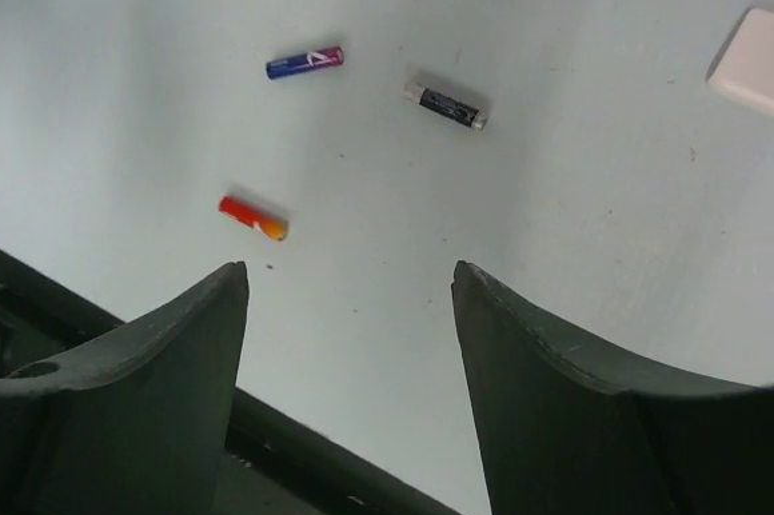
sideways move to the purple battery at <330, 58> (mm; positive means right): -11
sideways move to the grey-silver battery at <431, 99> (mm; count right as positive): 40
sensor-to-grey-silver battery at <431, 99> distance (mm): 257
